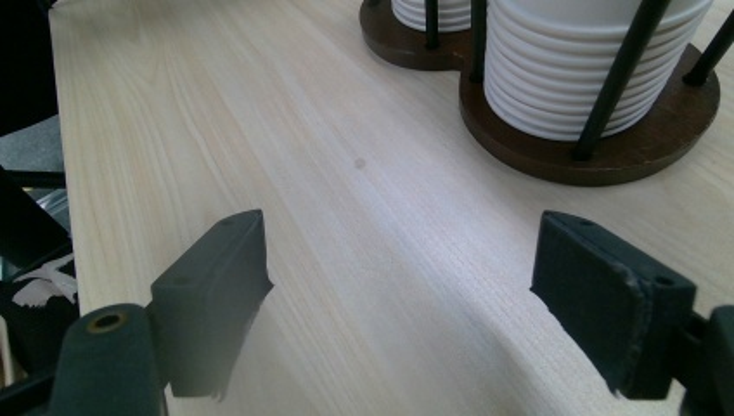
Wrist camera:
In this image, is pixel (314, 234) over 8 cm away from the camera? Write 1 for yes and 0 for no.
Answer:
1
Need depth of pixel (38, 167) from the camera. Measure in cm.
Answer:
131.7 cm
What's the range from the camera to pixel (463, 314)? Measure in cm.
Answer:
14.1 cm
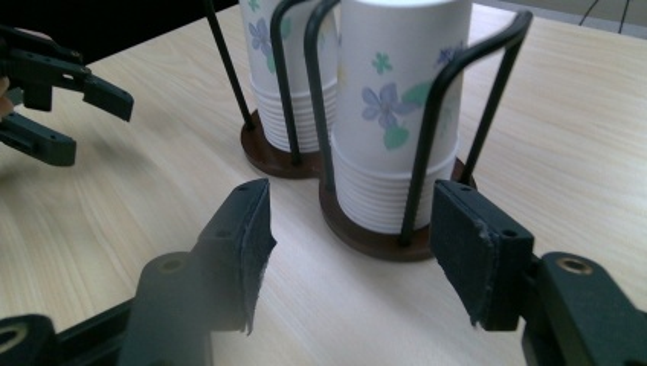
In this image, is pixel (214, 35) over 9.8 cm away from the camera? Write 1 for yes and 0 for no.
Answer:
1
Need depth of pixel (550, 92) from the camera. Measure in cm.
Answer:
30.5 cm
What's the range from the camera to pixel (185, 258)? Measure in cm.
Answer:
6.9 cm
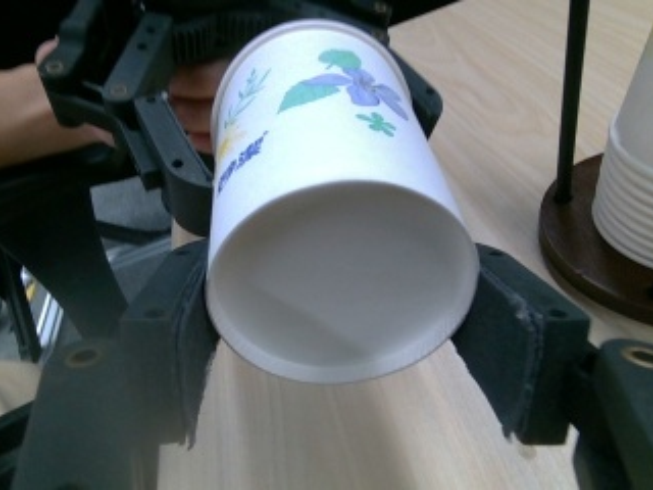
In this image, is pixel (276, 66) over 4 cm away from the camera? Write 1 for yes and 0 for no.
Answer:
1
Need depth of pixel (135, 276) from the camera. Measure in cm.
Answer:
130.1 cm
What's the range from the camera to pixel (521, 150)? Measure in cm.
Answer:
27.9 cm
